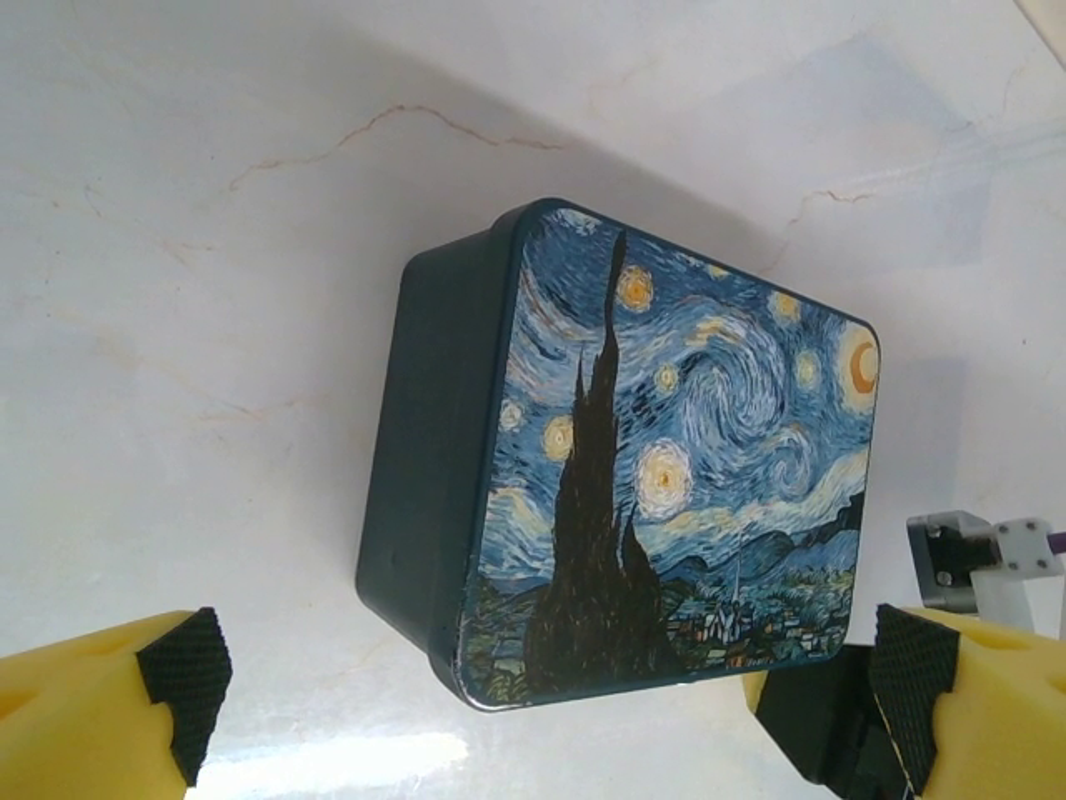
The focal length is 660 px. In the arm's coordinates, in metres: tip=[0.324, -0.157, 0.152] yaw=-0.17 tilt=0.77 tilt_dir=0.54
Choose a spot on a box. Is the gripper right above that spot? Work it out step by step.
Box: at (668, 469)
Spot straight below the gripper: (292, 512)
Offset right in the picture ≈ 0.087 m
Offset up in the picture ≈ 0.014 m
Picture right, in the arm's axes = (cos(yaw), sin(yaw)) = (cos(-0.17), sin(-0.17)) = (0.986, -0.169)
Picture up, in the arm's axes = (-sin(yaw), cos(yaw)) = (0.169, 0.986)
Move = offset right × picture right + offset up × picture up = 0.087 × (0.986, -0.169) + 0.014 × (0.169, 0.986) = (0.088, -0.001) m
Target = tip + move = (0.324, -0.157) + (0.088, -0.001) = (0.412, -0.158) m
Length of the move = √(0.088² + (-0.001)²) = 0.088 m
Lined up (within 0.02 m)? 0.088 ≥ 0.02, so no
